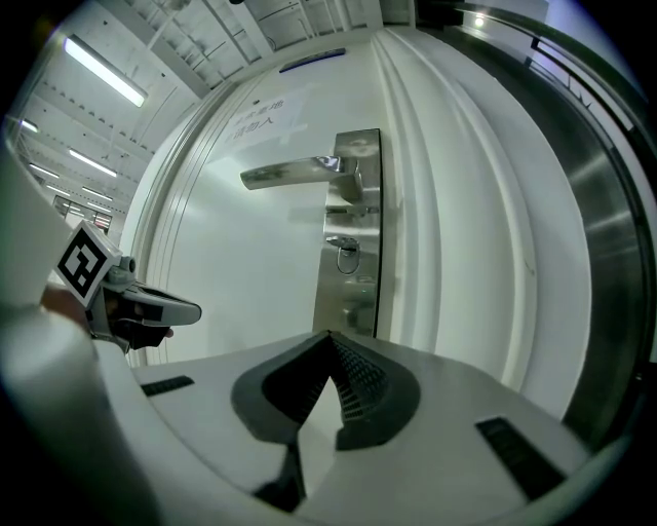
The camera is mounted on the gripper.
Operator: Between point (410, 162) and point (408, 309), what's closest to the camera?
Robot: point (408, 309)
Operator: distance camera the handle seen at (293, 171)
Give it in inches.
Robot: around 6in
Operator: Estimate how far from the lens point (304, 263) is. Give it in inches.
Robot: around 8in
